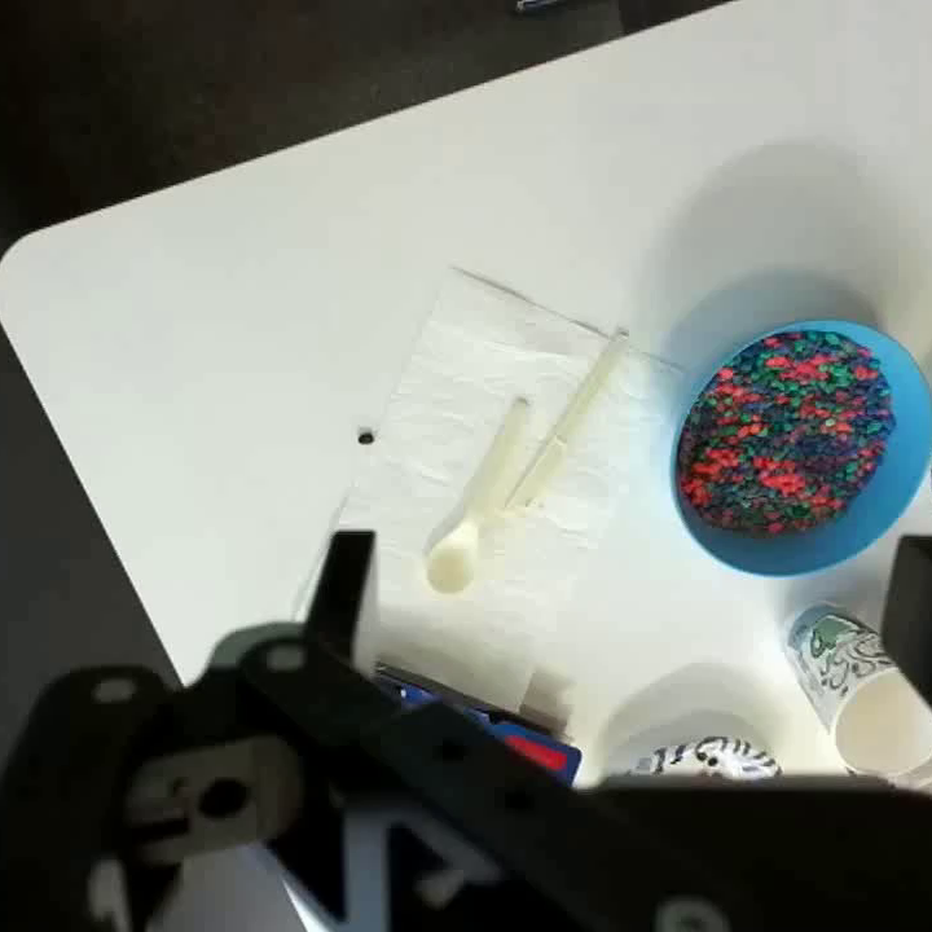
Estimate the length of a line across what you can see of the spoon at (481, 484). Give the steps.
Physical size ≈ 14.9 cm
Edges: (440, 592), (515, 399)
Apparent size = sqrt((515 - 440)^2 + (592 - 399)^2) = 207 px
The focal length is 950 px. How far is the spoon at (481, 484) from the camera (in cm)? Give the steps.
Depth = focal length * physical size / apparent size = 950 * 14.9 / 207 = 68.4 cm
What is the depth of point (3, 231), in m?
0.794
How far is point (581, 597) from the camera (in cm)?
69.6
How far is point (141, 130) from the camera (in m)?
1.189
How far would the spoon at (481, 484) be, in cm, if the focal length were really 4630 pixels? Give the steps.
Depth = focal length * physical size / apparent size = 4630 * 14.9 / 207 = 333.3 cm
